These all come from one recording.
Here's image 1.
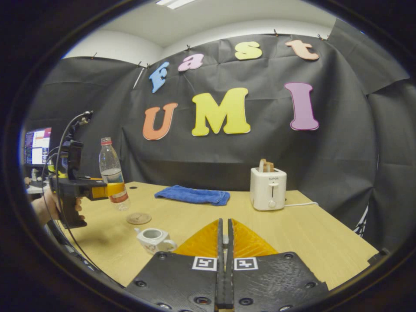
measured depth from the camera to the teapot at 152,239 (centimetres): 22.1
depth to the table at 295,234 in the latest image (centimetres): 26.5
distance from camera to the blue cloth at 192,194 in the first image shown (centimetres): 67.3
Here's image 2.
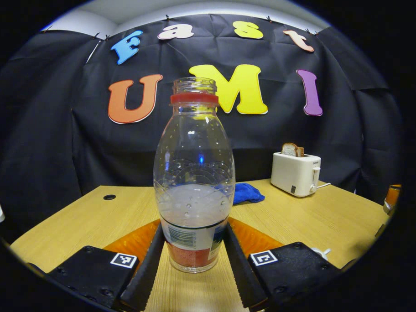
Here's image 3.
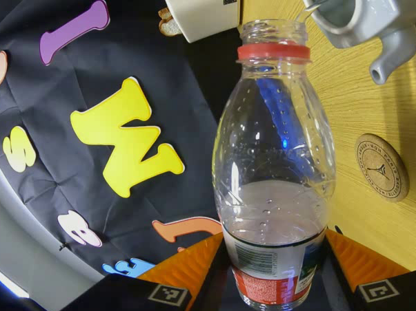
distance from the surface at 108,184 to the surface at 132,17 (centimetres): 61.6
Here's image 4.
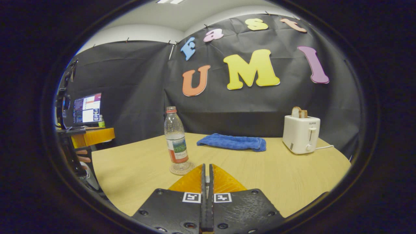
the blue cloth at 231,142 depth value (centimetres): 53.4
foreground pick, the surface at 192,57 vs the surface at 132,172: surface at 132,172
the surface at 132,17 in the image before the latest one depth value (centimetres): 53.6
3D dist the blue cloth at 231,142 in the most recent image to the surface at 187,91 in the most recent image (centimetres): 67.3
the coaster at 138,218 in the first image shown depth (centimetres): 40.6
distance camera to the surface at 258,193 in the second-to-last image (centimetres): 8.4
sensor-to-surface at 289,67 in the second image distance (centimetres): 56.0
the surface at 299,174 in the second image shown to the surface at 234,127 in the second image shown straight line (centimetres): 32.4
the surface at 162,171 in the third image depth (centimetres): 66.2
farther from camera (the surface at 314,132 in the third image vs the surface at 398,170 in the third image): surface at 398,170 in the third image
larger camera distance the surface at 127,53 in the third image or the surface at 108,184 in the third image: surface at 108,184 in the third image
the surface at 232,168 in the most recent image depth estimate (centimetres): 30.6
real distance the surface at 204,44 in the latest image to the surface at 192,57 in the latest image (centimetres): 20.8
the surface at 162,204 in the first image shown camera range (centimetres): 57.7
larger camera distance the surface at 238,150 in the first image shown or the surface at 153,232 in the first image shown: surface at 238,150 in the first image shown
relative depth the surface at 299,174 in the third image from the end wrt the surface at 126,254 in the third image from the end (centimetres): 33.8
